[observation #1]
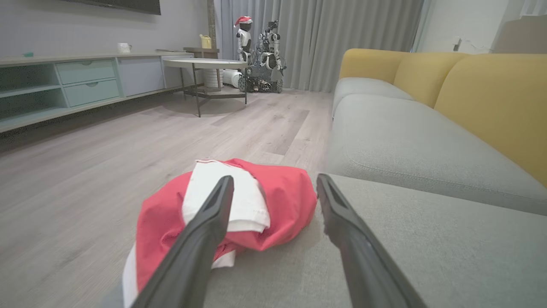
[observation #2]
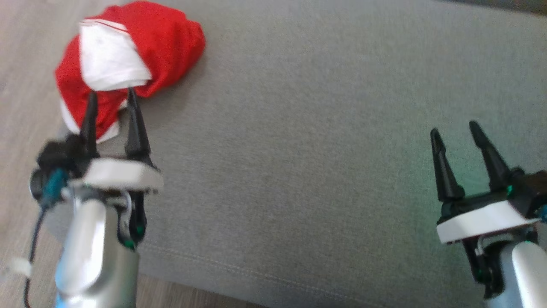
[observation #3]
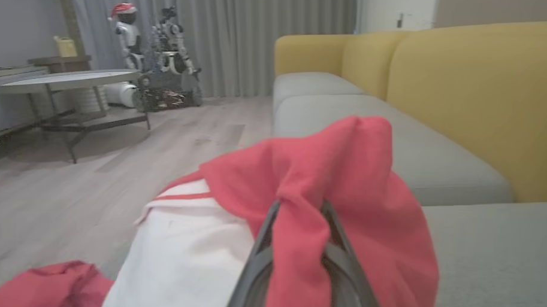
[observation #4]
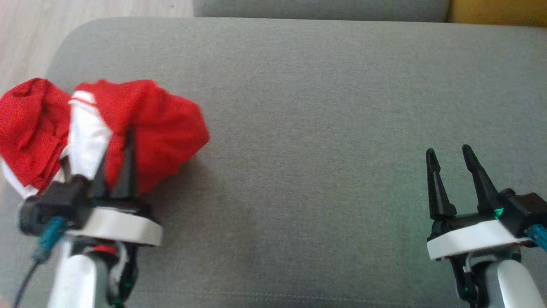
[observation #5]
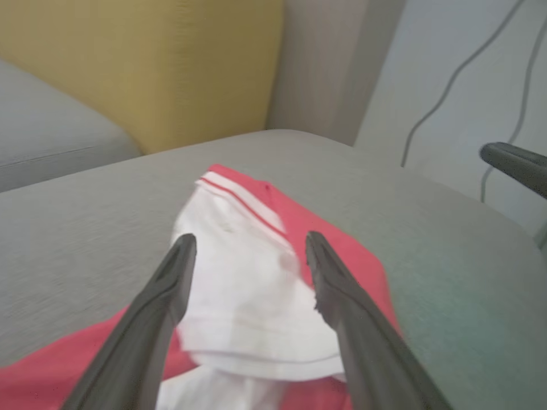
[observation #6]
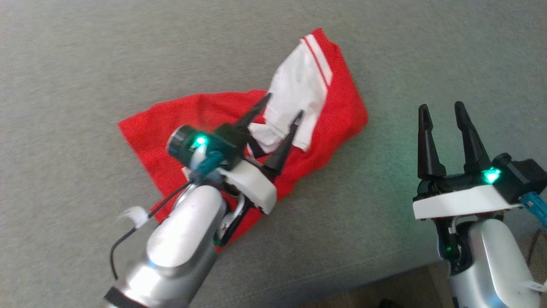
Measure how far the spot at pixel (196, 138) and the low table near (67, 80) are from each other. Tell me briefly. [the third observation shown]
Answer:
They're about 0.79 m apart.
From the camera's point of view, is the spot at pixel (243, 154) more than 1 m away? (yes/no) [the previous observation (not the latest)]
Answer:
no
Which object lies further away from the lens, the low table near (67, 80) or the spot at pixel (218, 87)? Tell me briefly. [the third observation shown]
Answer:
The spot at pixel (218, 87), by depth.
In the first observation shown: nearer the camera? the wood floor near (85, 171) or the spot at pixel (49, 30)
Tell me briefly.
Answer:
The wood floor near (85, 171) is closest.
